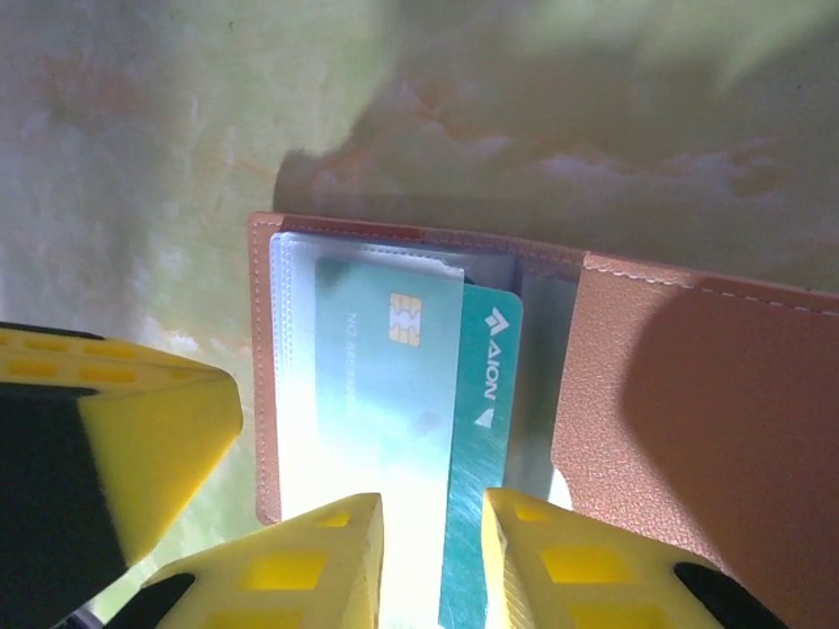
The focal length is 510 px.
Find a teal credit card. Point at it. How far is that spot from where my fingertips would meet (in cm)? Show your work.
Where the fingertips would meet: pixel (432, 515), depth ~ 9.3 cm
Teal credit card: pixel (490, 321), depth ~ 10.4 cm
Forward = object depth - fingertip depth = 10.4 - 9.3 = 1.1 cm
Right of the fingertips ~ 1.2 cm
Down from the fingertips ~ -3.5 cm
Straight-line distance = sqrt(forward**2 + right**2 + down**2) = sqrt(1.1**2 + 1.2**2 + (-3.5)**2) = 3.9 cm
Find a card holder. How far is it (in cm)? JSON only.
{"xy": [686, 380], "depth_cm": 9.3}
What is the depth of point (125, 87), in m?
0.18
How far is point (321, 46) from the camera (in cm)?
12.9
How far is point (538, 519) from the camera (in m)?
0.08
